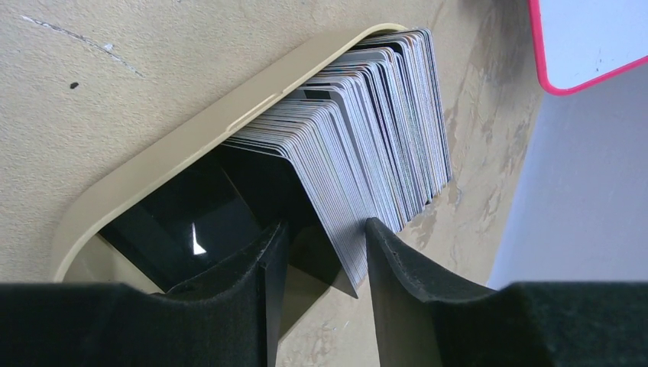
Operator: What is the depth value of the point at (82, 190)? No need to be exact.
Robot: around 0.13 meters
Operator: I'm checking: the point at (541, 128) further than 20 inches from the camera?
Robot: no
